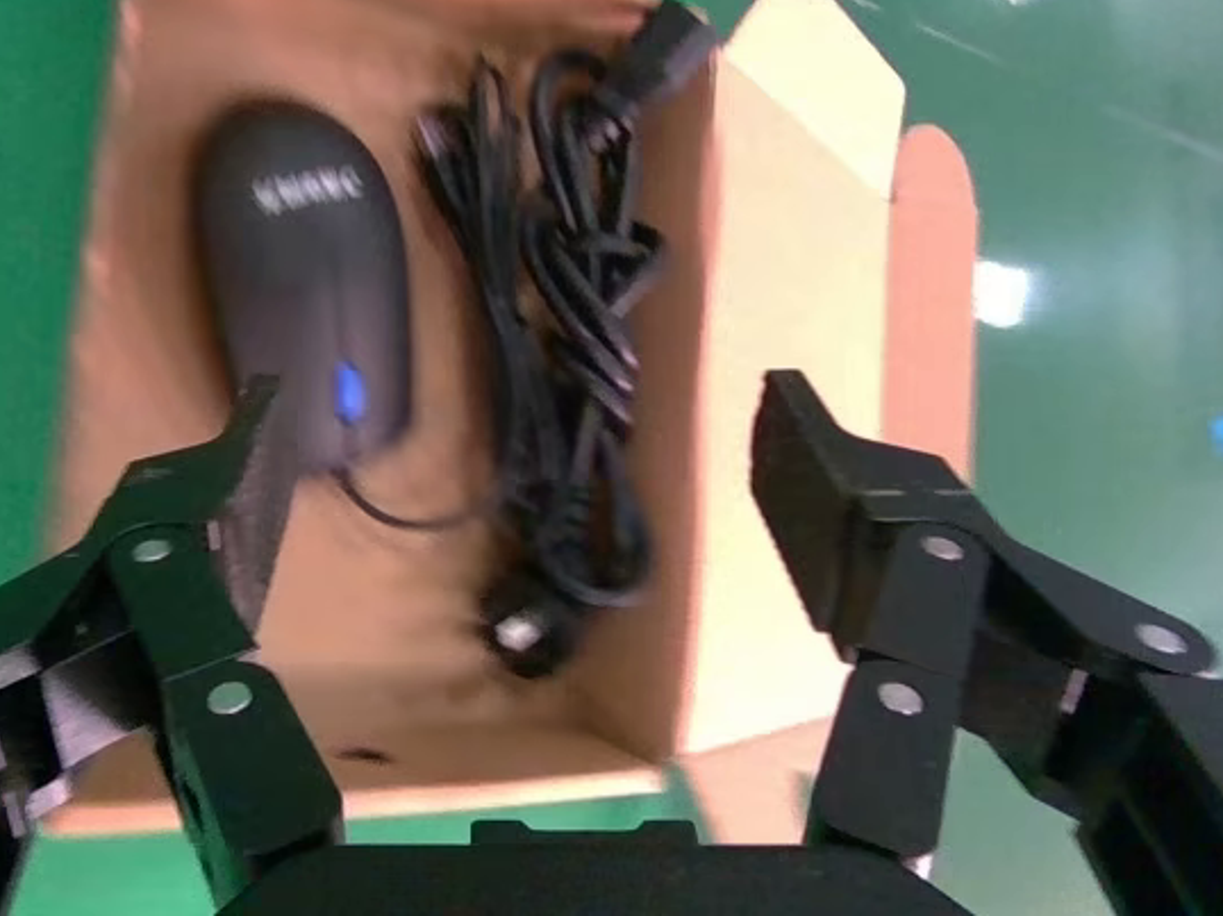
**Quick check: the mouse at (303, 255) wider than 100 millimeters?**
no

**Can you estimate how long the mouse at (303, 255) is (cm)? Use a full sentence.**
The real-world length of the mouse at (303, 255) comes to approximately 10.7 centimeters.

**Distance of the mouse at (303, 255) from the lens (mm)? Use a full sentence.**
The depth of the mouse at (303, 255) is 268 millimeters.

